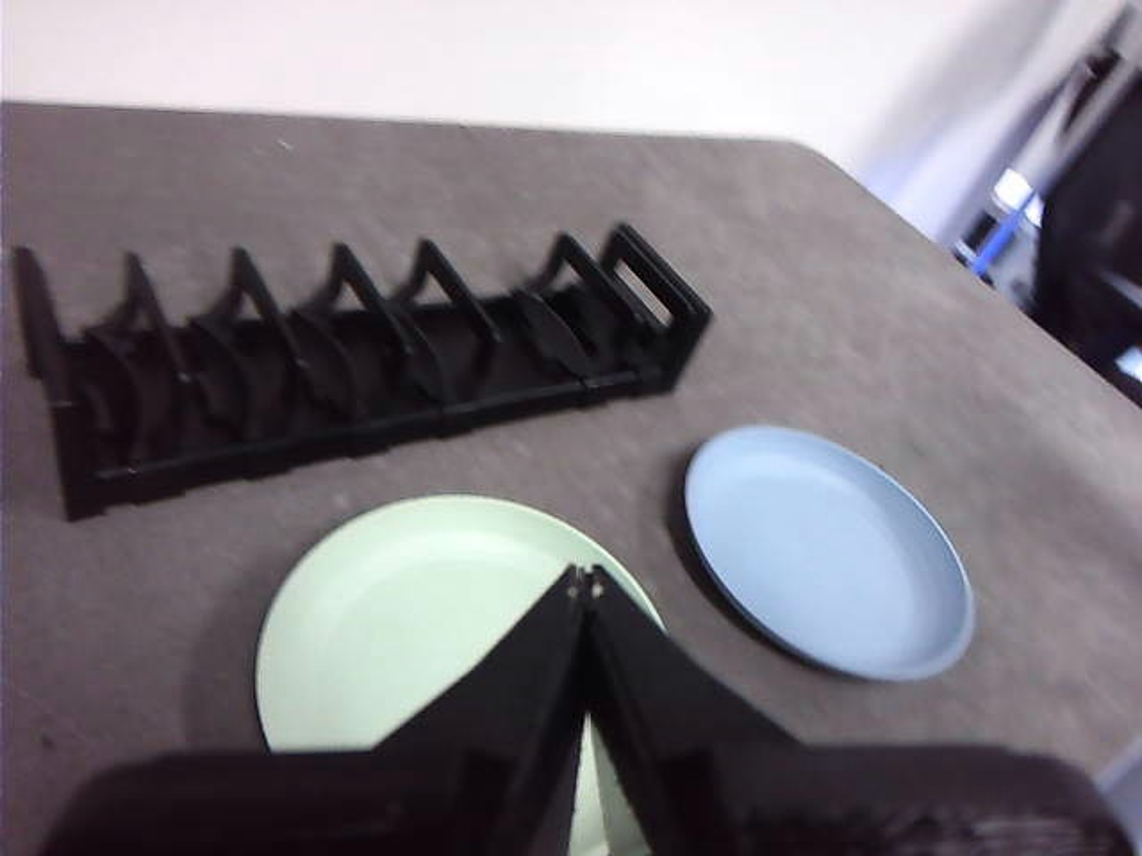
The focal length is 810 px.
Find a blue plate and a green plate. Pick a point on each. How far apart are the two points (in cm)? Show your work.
Blue plate: pixel (828, 546), depth ≈ 55.2 cm
Green plate: pixel (411, 616), depth ≈ 41.1 cm
Gap across the image ≈ 25.4 cm
Depth gap = 55.2 − 41.1 = 14.1 cm
Distance = √(gap across the image² + depth gap²) = √(25.4² + 14.1²) = 29.1 cm
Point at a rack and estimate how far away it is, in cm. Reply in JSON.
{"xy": [348, 368], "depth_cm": 48.8}
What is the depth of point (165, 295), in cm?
52.0
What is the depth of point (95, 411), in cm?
41.8
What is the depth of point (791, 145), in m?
1.11
